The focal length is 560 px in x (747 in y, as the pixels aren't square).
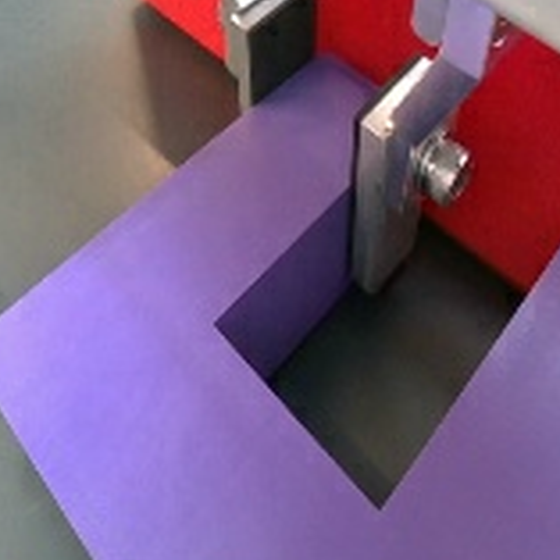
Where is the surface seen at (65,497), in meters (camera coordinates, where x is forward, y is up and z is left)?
(0.092, -0.027, 0.035)

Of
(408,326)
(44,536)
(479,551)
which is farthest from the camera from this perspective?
(408,326)

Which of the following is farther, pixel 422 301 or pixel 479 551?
pixel 422 301

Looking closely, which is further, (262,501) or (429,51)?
(429,51)

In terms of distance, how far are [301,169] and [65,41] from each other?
114 millimetres

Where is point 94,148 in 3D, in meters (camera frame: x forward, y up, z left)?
(0.175, 0.030, 0.057)

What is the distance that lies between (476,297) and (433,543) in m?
0.071

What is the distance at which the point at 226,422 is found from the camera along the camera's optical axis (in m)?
0.098

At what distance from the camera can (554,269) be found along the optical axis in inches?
4.67

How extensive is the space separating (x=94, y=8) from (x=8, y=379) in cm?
14.3

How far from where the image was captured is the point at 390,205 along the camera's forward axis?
129mm

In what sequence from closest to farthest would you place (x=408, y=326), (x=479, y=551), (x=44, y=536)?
(x=479, y=551)
(x=44, y=536)
(x=408, y=326)

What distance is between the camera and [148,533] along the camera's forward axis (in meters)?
0.088

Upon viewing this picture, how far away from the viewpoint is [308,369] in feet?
0.443

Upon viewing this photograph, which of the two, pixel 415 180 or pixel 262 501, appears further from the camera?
pixel 415 180

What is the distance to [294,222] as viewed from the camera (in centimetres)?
12.6

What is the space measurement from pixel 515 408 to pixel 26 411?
0.089m

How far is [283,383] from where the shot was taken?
0.133 meters

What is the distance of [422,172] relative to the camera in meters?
0.124

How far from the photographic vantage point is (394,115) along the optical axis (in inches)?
4.65

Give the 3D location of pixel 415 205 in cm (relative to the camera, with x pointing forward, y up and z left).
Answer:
(13.7, 1.4, -3.3)

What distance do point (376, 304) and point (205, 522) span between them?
71mm

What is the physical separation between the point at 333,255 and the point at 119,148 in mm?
77
